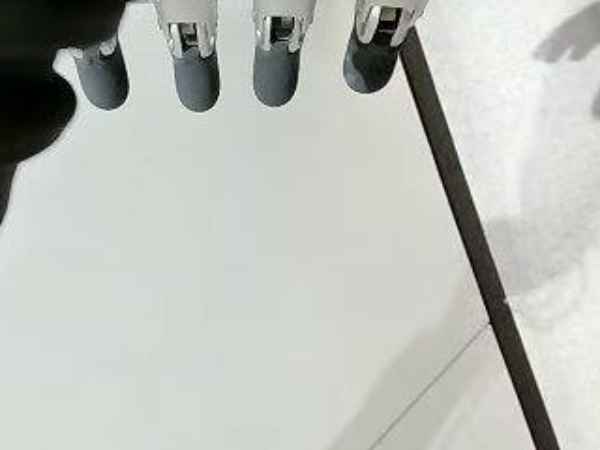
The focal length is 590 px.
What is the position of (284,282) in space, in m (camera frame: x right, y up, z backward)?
(-0.015, -0.052, -0.534)

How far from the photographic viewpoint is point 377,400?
590 mm

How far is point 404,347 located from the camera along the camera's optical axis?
0.631 m

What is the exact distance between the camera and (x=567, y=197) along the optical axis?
725mm

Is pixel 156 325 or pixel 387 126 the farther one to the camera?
pixel 387 126

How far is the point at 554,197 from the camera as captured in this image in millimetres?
731

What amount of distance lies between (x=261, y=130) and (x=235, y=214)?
8.8 centimetres

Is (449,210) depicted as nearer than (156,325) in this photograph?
No

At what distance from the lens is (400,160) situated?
0.681m

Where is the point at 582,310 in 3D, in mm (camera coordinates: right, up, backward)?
(323, -102, -759)

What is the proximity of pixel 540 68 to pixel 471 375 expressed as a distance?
13.34 inches

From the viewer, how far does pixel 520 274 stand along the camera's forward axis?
78.6cm

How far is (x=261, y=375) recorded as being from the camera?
497 mm

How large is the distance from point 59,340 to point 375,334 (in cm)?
32.9

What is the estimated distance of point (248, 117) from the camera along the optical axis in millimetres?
539

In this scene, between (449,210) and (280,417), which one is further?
(449,210)

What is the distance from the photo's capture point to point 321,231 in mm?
579

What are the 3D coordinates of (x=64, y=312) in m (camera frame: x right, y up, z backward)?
(-0.162, -0.060, -0.387)

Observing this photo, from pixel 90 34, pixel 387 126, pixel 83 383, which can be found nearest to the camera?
pixel 90 34

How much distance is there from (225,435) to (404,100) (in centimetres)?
42.7

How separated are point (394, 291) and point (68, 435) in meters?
0.372

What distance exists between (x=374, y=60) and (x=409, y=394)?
0.512 metres

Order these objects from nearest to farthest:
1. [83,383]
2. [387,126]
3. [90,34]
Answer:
[90,34] < [83,383] < [387,126]
